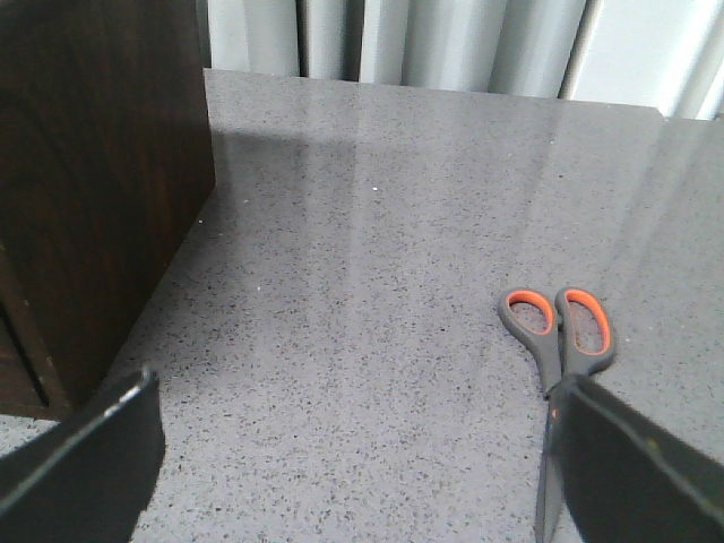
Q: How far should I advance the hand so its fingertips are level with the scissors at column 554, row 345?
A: 21.5 cm
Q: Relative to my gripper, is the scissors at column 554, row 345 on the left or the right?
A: Right
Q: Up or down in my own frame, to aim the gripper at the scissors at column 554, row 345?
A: Down
